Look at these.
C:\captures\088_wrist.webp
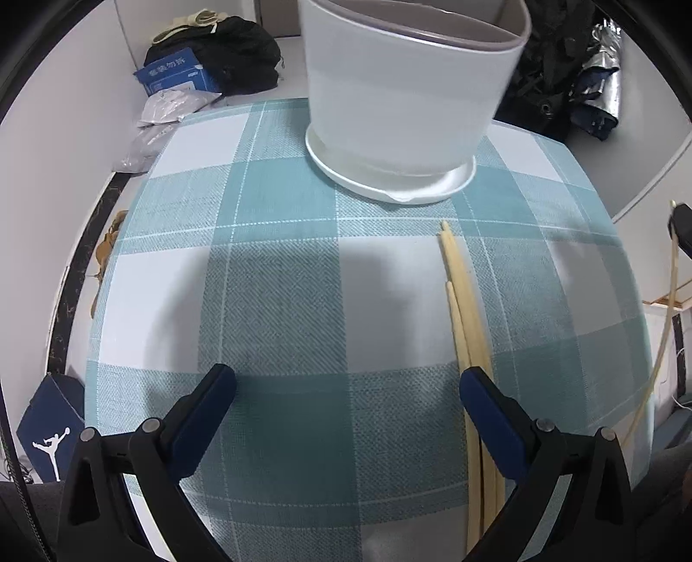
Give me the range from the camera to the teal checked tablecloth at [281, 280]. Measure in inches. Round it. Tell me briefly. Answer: Roughly 5 in.
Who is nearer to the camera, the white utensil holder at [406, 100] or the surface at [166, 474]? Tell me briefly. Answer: Looks like the surface at [166, 474].
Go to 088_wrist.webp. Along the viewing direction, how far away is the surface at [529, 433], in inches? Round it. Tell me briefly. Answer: The depth is 2 in.
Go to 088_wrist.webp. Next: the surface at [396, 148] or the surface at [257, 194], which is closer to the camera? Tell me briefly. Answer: The surface at [396, 148].
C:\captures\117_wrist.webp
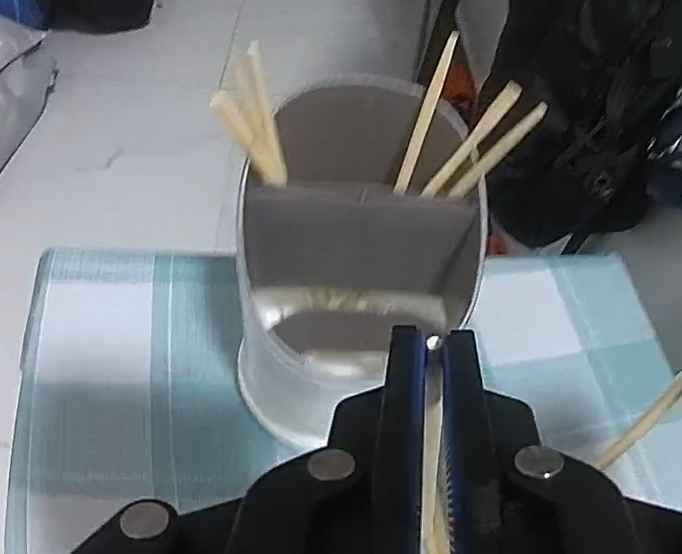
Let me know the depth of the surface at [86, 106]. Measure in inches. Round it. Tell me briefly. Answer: 43 in, roughly.
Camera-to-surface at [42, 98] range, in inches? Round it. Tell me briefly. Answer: I'd estimate 41 in.
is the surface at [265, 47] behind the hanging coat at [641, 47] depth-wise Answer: yes
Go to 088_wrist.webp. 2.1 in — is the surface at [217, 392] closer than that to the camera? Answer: no
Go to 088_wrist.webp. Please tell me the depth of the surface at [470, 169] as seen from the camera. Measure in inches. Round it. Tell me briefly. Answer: Depth: 6 in.
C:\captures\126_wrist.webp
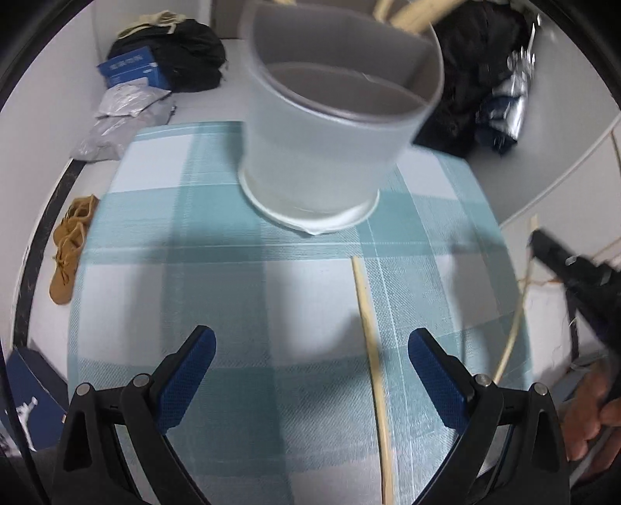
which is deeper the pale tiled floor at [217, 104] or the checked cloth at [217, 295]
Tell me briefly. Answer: The pale tiled floor is deeper.
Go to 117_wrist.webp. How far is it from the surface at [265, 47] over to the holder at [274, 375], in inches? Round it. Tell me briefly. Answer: Roughly 47 in.
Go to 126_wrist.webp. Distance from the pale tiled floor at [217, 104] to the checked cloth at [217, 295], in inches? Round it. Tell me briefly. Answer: It's about 43 in.
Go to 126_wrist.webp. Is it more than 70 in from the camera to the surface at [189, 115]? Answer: no
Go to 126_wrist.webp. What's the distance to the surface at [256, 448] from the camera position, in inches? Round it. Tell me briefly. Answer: Maybe 4 in.
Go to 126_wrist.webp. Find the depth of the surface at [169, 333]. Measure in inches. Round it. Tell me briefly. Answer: Roughly 5 in.
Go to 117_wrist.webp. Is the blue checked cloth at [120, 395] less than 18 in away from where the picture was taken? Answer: yes
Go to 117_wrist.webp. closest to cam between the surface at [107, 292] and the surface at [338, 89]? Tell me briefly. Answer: The surface at [338, 89] is closest.
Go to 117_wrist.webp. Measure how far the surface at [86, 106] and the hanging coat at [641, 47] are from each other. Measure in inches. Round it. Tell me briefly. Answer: Estimated: 41 in.
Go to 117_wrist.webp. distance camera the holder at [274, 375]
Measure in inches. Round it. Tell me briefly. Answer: About 11 in from the camera.
